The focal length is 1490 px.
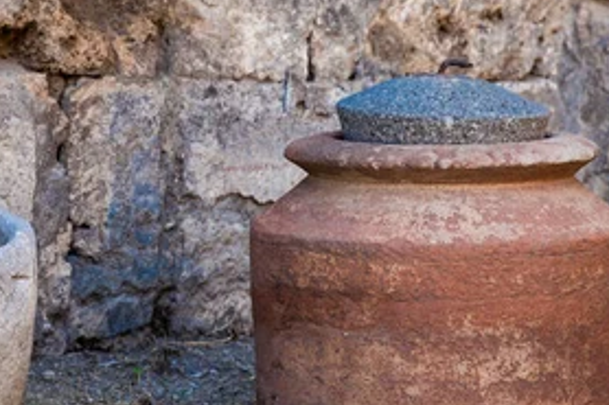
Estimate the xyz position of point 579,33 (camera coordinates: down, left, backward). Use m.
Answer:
(-0.56, -0.91, -5.01)

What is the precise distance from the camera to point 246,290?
434 cm

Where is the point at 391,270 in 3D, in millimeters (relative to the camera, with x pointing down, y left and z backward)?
(133, -169, -2965)

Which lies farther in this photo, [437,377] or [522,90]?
[522,90]

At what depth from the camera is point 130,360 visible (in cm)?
401

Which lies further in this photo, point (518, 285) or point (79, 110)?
point (79, 110)

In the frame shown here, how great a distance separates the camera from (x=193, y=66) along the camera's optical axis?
162 inches

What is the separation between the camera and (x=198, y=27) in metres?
4.11

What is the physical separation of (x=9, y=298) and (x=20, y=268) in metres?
0.07

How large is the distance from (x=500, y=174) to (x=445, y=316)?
1.03 ft

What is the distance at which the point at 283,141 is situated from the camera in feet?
14.1

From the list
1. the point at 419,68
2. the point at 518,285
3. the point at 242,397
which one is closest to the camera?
the point at 518,285

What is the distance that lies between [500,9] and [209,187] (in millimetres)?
1243

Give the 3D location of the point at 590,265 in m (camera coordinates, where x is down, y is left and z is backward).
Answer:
(0.13, -0.57, -3.07)

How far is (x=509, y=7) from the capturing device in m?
4.85

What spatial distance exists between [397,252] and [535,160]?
13.5 inches

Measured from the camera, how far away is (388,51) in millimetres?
4591

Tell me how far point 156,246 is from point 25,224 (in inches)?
39.6

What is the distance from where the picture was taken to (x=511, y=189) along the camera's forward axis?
3079mm

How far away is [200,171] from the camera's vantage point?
4.15m

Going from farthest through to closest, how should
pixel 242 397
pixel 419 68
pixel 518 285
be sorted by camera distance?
pixel 419 68 > pixel 242 397 > pixel 518 285

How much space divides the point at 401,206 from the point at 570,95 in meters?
2.15

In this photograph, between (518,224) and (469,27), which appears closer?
(518,224)
